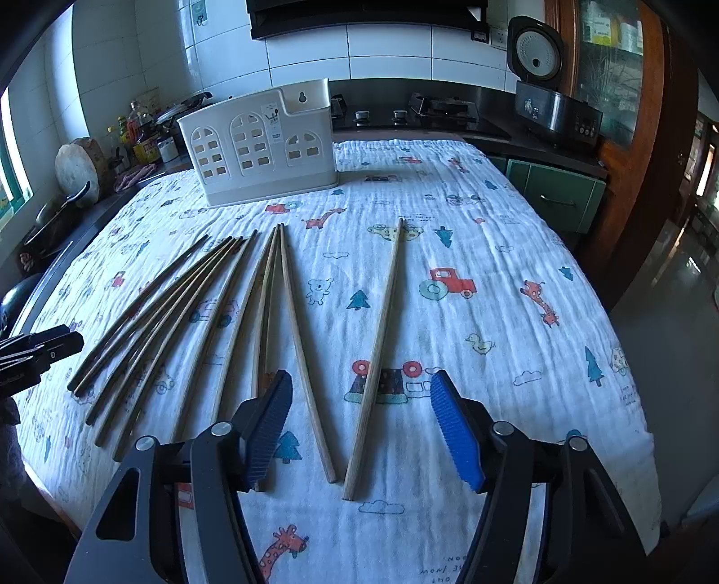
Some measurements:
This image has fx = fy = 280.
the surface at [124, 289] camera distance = 9 inches
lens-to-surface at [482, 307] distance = 7 inches
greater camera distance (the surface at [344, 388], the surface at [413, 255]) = the surface at [413, 255]
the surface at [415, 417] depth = 6 inches
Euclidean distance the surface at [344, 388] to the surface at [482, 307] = 4 inches
